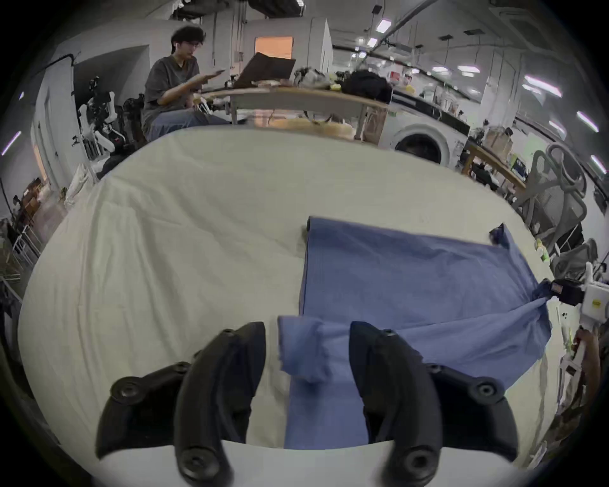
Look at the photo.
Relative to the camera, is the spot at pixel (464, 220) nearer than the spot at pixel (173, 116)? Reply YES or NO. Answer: YES
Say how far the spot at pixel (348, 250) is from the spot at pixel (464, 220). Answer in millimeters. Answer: Roughly 372 mm.
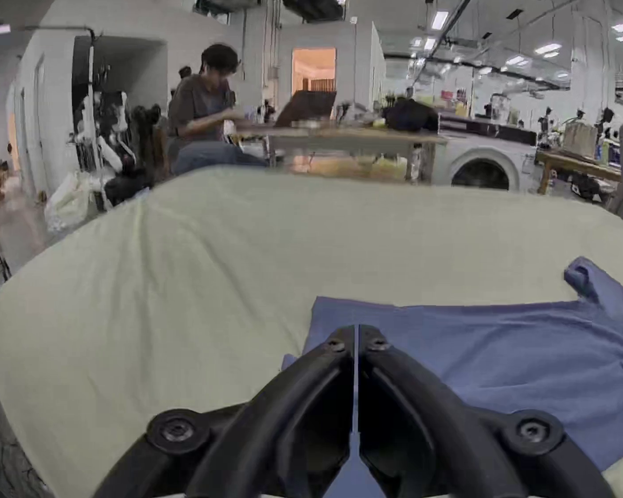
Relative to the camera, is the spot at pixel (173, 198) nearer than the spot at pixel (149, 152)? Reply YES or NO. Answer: YES
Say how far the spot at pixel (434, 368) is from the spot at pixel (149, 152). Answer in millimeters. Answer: Roughly 4846 mm.
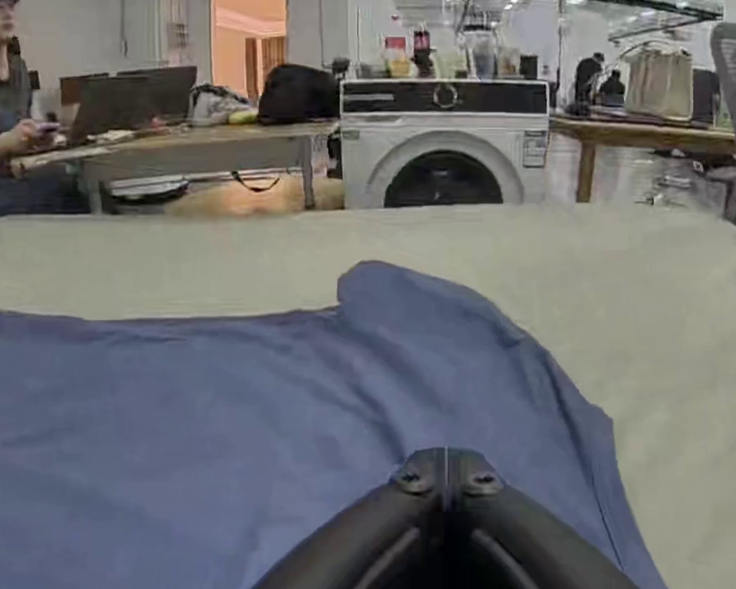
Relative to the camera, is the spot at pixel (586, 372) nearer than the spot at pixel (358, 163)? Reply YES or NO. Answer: YES
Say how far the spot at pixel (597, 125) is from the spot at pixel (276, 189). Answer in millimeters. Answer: Roughly 1162 mm.
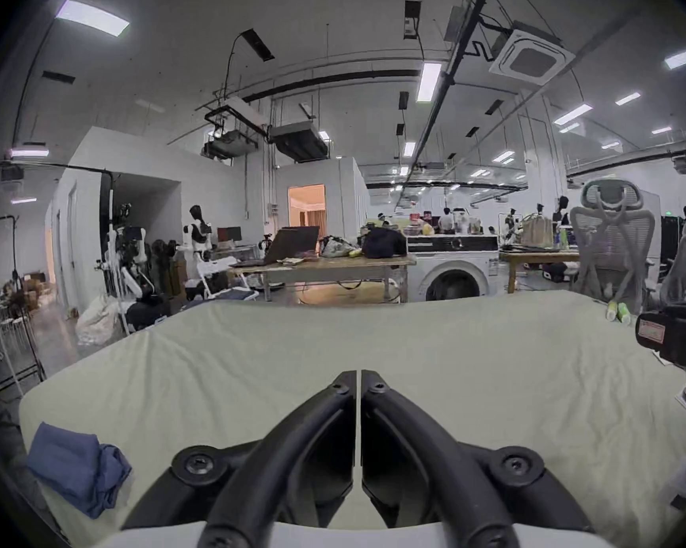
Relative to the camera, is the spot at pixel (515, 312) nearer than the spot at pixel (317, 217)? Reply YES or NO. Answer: YES
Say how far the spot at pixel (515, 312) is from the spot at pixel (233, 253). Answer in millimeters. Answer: Roughly 4363 mm.
